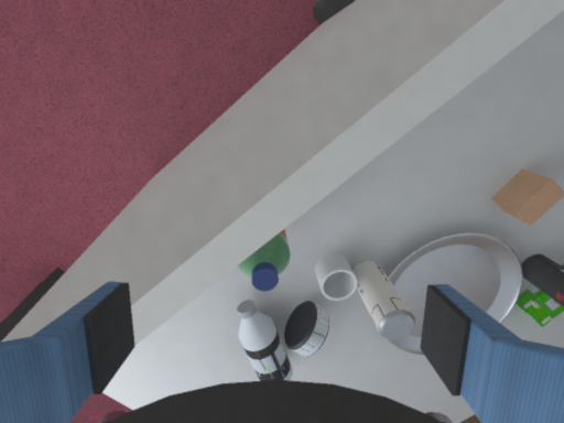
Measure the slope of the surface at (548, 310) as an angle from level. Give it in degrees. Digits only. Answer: 0
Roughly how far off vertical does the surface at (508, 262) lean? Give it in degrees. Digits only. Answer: 65
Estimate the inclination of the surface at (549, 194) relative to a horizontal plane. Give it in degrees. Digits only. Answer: 0
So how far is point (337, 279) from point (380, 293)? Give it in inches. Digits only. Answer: 3.9
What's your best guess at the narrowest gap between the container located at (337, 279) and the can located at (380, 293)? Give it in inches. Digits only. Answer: 0.2
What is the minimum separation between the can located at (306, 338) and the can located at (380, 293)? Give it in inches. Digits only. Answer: 2.5
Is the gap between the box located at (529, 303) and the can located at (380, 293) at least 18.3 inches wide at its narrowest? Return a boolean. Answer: false
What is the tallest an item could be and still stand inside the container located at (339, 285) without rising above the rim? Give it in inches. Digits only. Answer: 1.7
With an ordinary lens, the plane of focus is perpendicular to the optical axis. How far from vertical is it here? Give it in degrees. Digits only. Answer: 66
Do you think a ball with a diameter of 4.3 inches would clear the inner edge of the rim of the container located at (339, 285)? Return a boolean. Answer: false
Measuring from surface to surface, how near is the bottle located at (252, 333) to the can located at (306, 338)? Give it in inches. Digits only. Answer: 0.4
